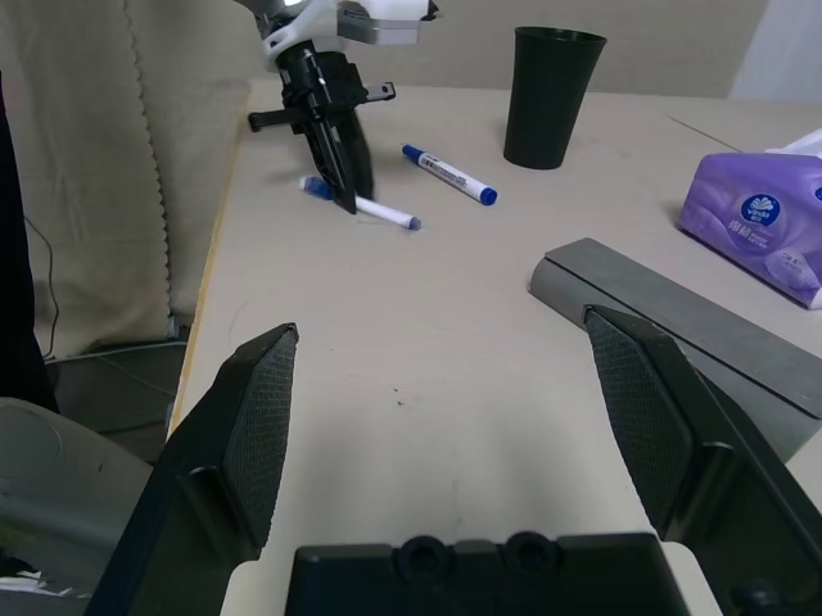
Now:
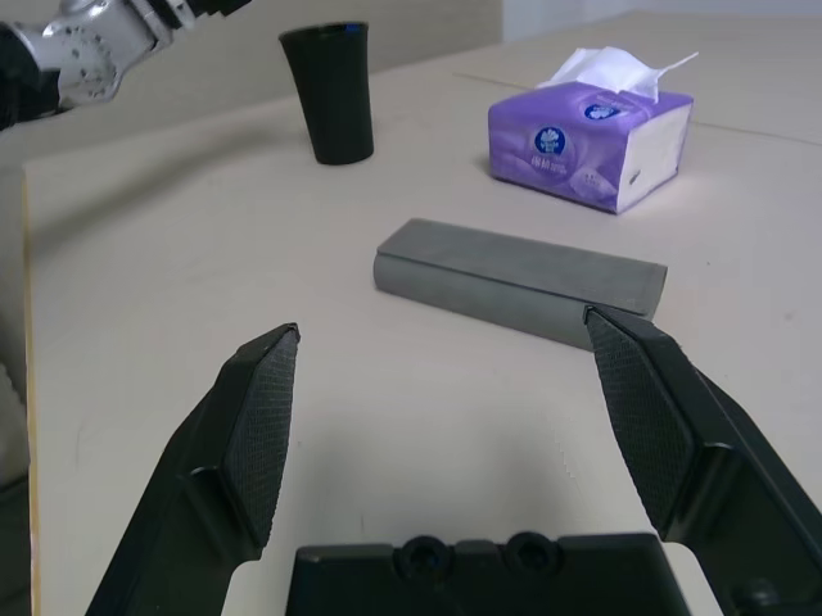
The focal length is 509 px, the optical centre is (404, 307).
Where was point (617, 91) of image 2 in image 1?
out of view
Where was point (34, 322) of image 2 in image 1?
[226, 213]
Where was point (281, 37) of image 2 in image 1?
[518, 30]
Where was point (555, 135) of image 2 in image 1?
[769, 205]
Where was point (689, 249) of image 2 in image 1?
out of view
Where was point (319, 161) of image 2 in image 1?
[505, 157]
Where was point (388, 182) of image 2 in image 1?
[568, 198]
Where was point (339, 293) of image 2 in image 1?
[492, 282]
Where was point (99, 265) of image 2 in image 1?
[289, 184]
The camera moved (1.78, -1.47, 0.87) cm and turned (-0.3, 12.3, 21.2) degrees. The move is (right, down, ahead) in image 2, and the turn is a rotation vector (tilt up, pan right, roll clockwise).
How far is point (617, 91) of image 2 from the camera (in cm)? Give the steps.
Same point in image 1: out of view, so can't triangulate
Estimated depth ≈ 35.8 cm
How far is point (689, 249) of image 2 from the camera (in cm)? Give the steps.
Same point in image 1: out of view, so can't triangulate
Estimated depth ≈ 31.5 cm
